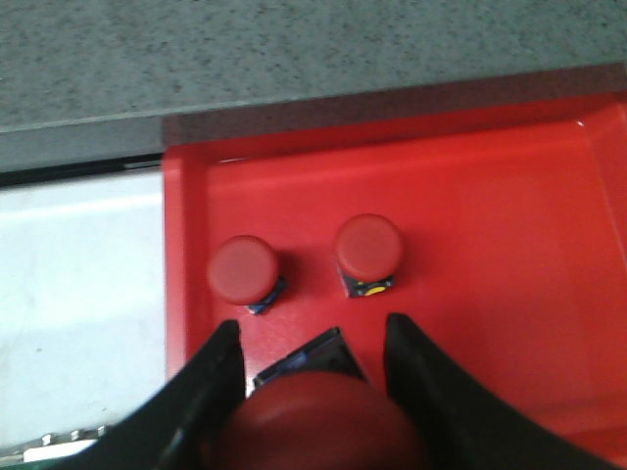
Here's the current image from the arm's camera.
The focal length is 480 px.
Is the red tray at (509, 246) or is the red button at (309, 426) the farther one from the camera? the red tray
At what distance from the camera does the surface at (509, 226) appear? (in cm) approx. 33.9 centimetres
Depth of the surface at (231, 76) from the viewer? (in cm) approx. 27.4 centimetres
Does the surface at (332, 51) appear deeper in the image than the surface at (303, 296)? nope
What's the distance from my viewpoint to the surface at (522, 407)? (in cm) approx. 30.5 centimetres
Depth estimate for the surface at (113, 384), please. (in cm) approx. 31.3 centimetres
